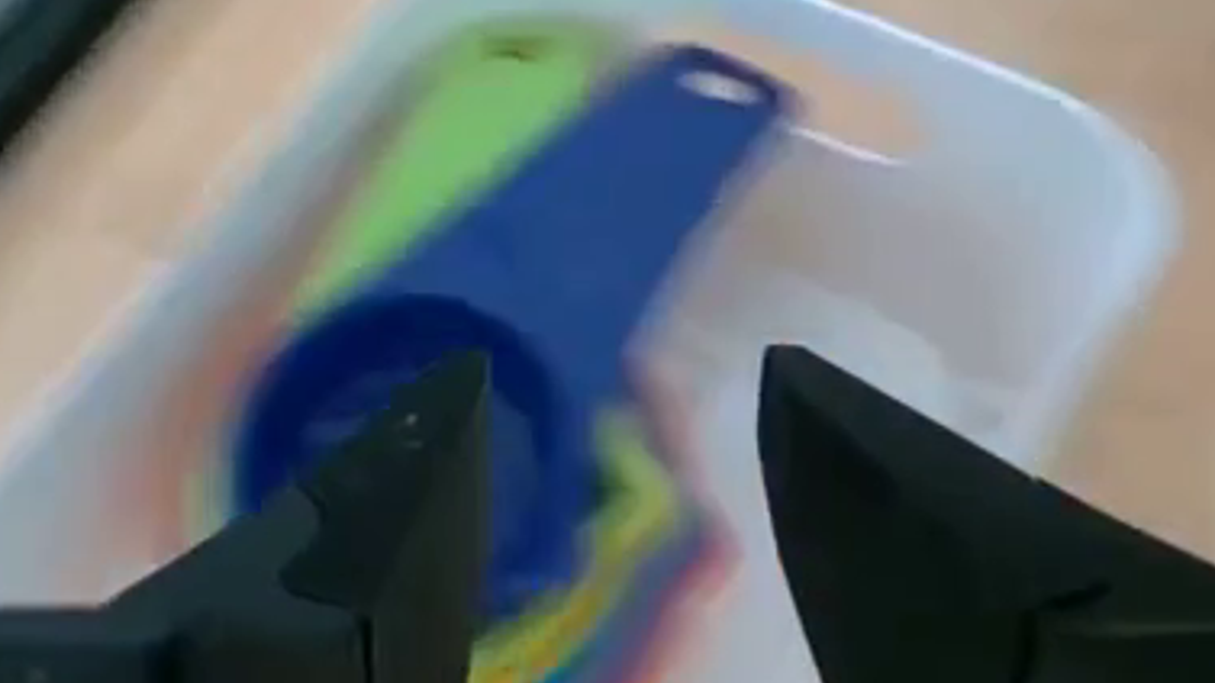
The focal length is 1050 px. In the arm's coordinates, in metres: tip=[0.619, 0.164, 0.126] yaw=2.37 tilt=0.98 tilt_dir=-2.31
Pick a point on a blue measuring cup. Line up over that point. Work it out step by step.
Blue measuring cup: at (552, 249)
Spot straight below the gripper: (617, 541)
Gap right in the image ≈ -0.008 m
Gap up in the image ≈ 0.045 m
Image right, in the arm's axes = (cos(yaw), sin(yaw)) = (cos(2.37), sin(2.37)) = (-0.717, 0.697)
Image up, in the arm's axes = (-sin(yaw), cos(yaw)) = (-0.697, -0.717)
Move = gap right × image right + gap up × image up = -0.008 × (-0.717, 0.697) + 0.045 × (-0.697, -0.717) = (-0.026, -0.038) m
New position = tip + move = (0.619, 0.164) + (-0.026, -0.038) = (0.593, 0.126) m
Length of the move = √((-0.026)² + (-0.038)²) = 0.046 m
Lined up to begin with (within 0.02 m)? 0.046 ≥ 0.02, so no
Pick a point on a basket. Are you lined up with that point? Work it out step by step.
Basket: at (1036, 188)
Spot straight below the gripper: (617, 541)
Gap right in the image ≈ 0.073 m
Gap up in the image ≈ 0.058 m
Image right, in the arm's axes = (cos(yaw), sin(yaw)) = (cos(2.37), sin(2.37)) = (-0.717, 0.697)
Image up, in the arm's axes = (-sin(yaw), cos(yaw)) = (-0.697, -0.717)
Move = gap right × image right + gap up × image up = 0.073 × (-0.717, 0.697) + 0.058 × (-0.697, -0.717) = (-0.093, 0.009) m
New position = tip + move = (0.619, 0.164) + (-0.093, 0.009) = (0.526, 0.173) m
Length of the move = √((-0.093)² + 0.009²) = 0.093 m
Lined up (within 0.02 m)? 0.093 ≥ 0.02, so no
